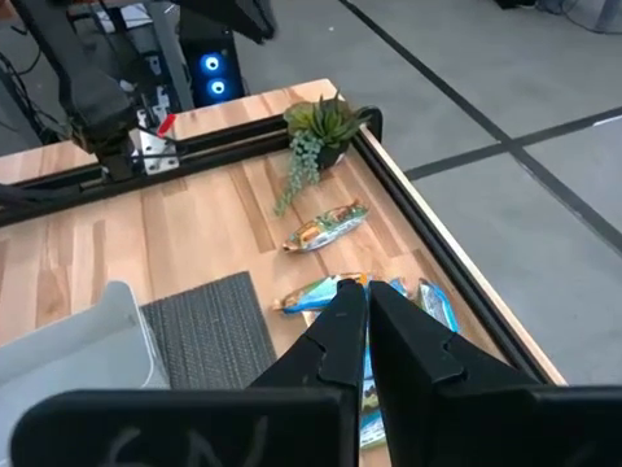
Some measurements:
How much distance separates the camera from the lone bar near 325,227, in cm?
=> 56.5 cm
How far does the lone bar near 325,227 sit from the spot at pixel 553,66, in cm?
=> 251.9 cm
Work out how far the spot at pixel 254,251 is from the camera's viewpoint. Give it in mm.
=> 573 mm
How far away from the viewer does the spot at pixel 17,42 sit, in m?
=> 1.953 m
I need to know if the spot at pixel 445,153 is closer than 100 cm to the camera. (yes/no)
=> no
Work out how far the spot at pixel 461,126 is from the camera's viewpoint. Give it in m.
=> 2.085 m
